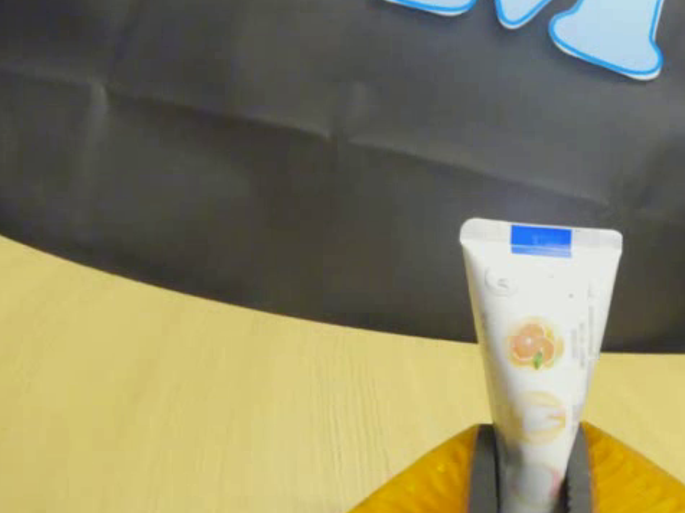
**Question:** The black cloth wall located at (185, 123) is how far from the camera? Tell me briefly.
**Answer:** Roughly 545 mm.

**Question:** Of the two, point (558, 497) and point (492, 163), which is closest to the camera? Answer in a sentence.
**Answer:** Point (558, 497) is nearer.

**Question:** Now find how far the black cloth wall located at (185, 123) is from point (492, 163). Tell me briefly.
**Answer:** Close to 400 mm.

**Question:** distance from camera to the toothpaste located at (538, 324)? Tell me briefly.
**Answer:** Maybe 88 mm.

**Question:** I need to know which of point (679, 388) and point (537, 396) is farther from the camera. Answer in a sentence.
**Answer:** Point (679, 388) is the more distant one.

